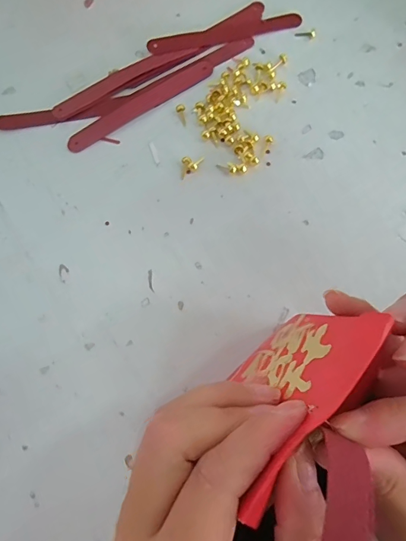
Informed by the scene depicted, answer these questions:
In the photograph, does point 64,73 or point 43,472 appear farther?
point 64,73

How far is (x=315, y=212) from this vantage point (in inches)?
10.60

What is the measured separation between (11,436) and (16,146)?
0.210m

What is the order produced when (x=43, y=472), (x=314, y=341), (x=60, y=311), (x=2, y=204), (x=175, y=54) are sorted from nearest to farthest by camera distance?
(x=314, y=341) → (x=43, y=472) → (x=60, y=311) → (x=2, y=204) → (x=175, y=54)

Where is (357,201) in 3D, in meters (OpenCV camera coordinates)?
(0.109, -0.049, 0.270)

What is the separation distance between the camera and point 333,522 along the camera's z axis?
0.365 ft

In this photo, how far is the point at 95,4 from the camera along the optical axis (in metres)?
0.342

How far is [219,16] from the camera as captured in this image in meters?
0.334

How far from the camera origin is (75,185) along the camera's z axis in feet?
0.939

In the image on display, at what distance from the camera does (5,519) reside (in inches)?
8.59

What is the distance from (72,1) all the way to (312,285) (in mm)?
329

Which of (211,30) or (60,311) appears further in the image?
(211,30)

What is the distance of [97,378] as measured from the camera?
0.791 feet

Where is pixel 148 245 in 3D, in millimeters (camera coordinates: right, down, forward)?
(-38, -18, 269)

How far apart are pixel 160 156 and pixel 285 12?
17.3 cm

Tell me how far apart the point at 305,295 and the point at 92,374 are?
0.481ft

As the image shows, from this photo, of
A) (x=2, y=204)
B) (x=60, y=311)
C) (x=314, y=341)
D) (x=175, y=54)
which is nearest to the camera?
(x=314, y=341)

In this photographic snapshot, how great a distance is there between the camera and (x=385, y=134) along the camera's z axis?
28.6 centimetres

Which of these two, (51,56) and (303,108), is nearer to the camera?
(303,108)

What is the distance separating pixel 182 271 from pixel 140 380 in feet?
0.249

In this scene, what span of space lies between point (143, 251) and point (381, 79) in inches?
9.11

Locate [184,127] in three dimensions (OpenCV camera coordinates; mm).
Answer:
(-14, -110, 294)

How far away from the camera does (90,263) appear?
0.872 feet
